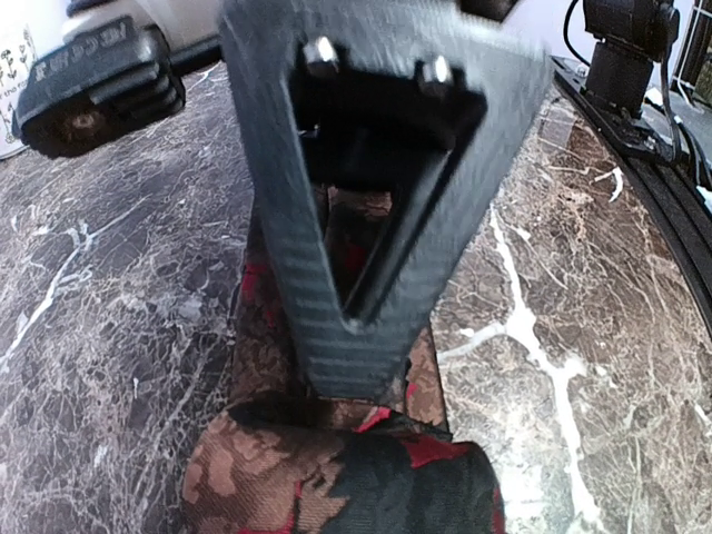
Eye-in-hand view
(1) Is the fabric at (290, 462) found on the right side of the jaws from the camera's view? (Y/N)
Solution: N.
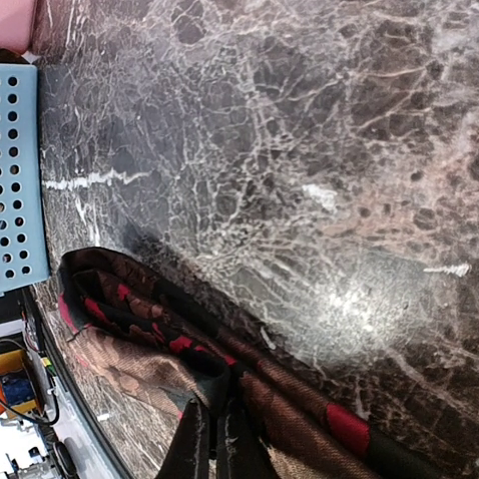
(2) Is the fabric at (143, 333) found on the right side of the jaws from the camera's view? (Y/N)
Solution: N.
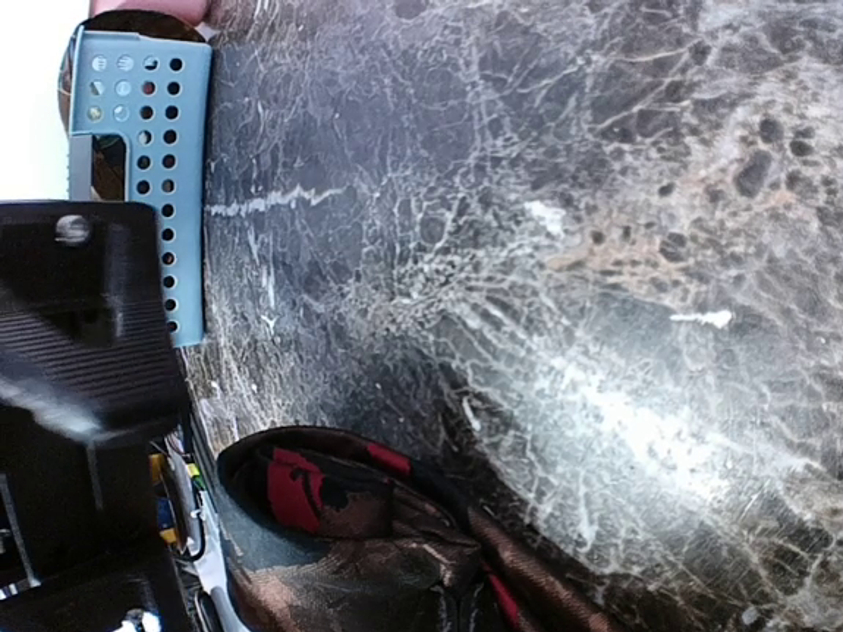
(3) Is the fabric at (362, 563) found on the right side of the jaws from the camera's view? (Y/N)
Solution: N.
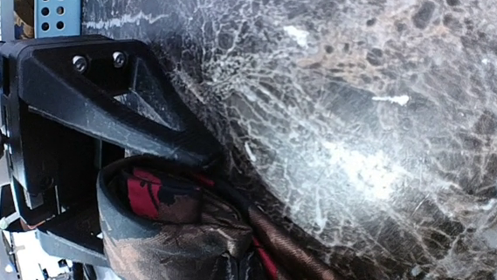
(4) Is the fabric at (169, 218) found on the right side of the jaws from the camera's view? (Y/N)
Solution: N.
